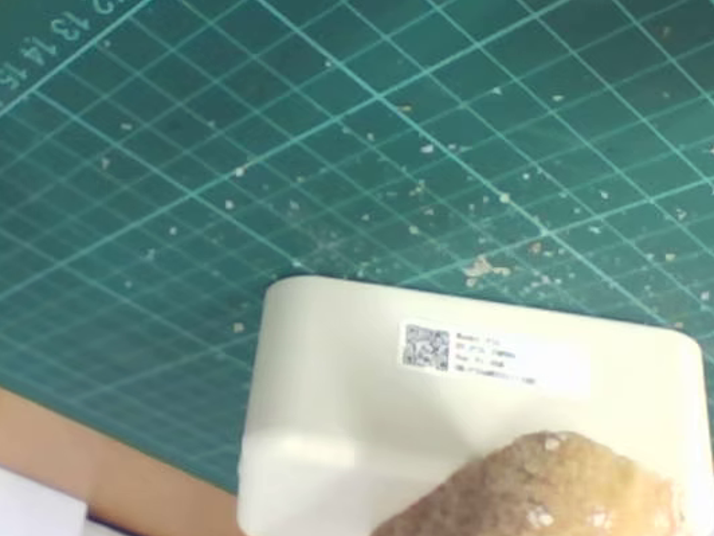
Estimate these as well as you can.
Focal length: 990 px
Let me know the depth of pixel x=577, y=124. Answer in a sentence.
Pixel x=577, y=124 has a depth from the camera of 249 millimetres.
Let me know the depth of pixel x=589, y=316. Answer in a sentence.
Pixel x=589, y=316 has a depth from the camera of 323 millimetres.
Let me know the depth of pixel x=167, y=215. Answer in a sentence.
Pixel x=167, y=215 has a depth from the camera of 299 millimetres.
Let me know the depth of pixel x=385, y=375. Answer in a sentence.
Pixel x=385, y=375 has a depth from the camera of 306 millimetres.
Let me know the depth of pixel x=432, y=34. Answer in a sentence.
Pixel x=432, y=34 has a depth from the camera of 227 millimetres.
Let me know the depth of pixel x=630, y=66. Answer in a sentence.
Pixel x=630, y=66 has a depth from the camera of 231 millimetres.
